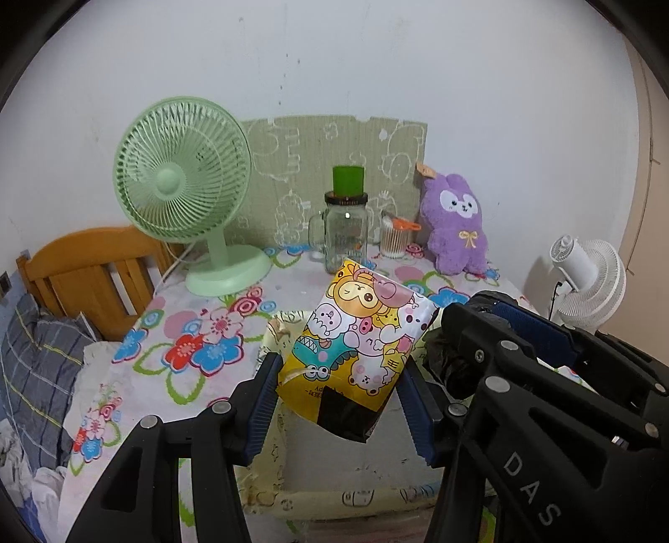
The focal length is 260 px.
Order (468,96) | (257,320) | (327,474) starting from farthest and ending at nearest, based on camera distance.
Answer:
(468,96) → (257,320) → (327,474)

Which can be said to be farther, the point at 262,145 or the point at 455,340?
the point at 262,145

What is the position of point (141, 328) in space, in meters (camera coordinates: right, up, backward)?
(-0.320, -0.060, -0.329)

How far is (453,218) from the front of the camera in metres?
0.441

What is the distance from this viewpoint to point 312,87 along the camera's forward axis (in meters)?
0.379

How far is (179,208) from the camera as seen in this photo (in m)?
0.280

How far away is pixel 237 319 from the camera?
1.172 ft

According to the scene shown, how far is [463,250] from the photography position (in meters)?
0.438

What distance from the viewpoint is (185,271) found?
1.561ft

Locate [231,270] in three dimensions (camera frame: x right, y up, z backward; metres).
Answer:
(-0.190, 0.038, -0.433)

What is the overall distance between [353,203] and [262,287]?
0.673 ft

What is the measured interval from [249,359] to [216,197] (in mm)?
213

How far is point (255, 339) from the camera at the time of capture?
1.065ft

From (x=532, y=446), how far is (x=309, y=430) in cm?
21.7

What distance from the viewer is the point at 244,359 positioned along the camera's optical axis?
0.295 meters

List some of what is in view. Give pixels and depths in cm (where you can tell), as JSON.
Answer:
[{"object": "green lid", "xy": [348, 181], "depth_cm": 37.7}, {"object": "wooden headboard", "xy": [92, 272]}, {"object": "plaid pillow", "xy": [37, 359]}, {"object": "green desk fan", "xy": [183, 176], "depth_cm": 25.4}, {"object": "open cream storage box", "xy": [356, 499], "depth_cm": 9.5}, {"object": "yellow cartoon-printed soft pack", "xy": [359, 329], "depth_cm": 10.8}]

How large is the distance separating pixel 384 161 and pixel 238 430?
1.749ft

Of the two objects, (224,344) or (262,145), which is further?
(262,145)
